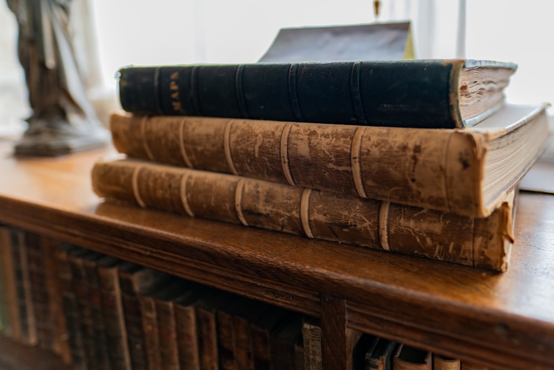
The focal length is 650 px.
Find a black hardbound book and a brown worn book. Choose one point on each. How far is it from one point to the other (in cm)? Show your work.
Black hardbound book: at (324, 92), depth: about 54.8 cm
Brown worn book: at (353, 155), depth: about 52.3 cm
Difference in the image plane: about 5.8 cm
Depth difference = 54.8 - 52.3 = 2.5 cm
Distance = sqrt(difference in the image plane^2 + depth difference^2) = sqrt(5.8^2 + 2.5^2) = 6.3 cm
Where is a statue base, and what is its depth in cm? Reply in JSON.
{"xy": [59, 141], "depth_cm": 110.5}
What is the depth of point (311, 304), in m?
0.532
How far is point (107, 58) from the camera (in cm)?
132.2
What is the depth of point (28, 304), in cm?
89.7
